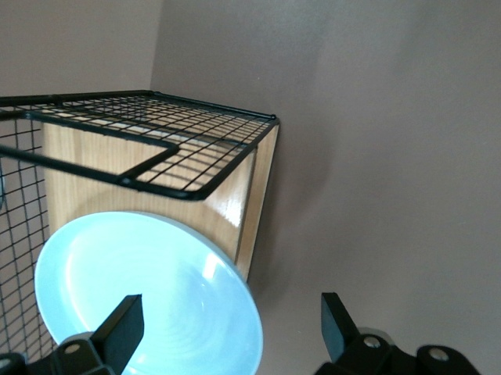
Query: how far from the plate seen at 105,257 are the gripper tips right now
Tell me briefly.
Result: The plate seen at 105,257 lies roughly 12.2cm from the fingertips.
